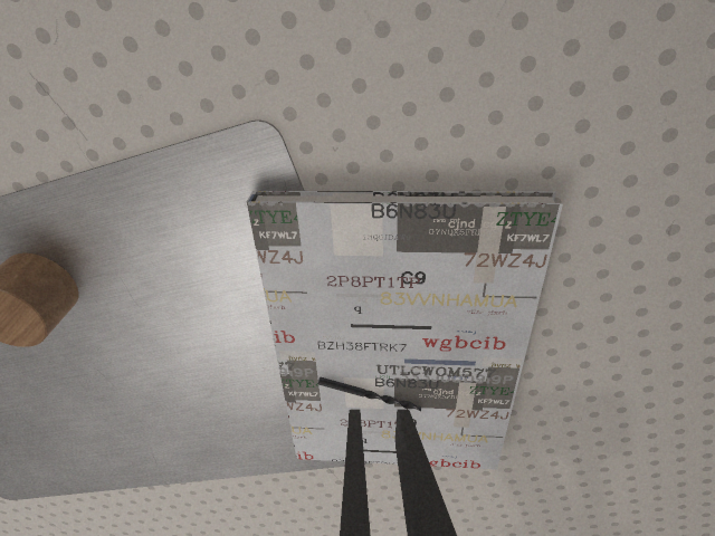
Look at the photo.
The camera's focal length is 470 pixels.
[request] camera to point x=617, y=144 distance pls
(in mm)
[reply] 192 mm.
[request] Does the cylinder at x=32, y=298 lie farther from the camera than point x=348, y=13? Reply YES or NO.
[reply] YES
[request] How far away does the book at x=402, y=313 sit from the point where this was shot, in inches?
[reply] Estimated at 9.3 in.
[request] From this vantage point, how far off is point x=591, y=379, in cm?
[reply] I'd say 27.2 cm.
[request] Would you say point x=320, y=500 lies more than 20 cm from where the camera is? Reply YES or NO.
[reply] YES
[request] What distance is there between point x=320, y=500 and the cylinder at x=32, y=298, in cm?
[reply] Best guess: 26.2 cm.
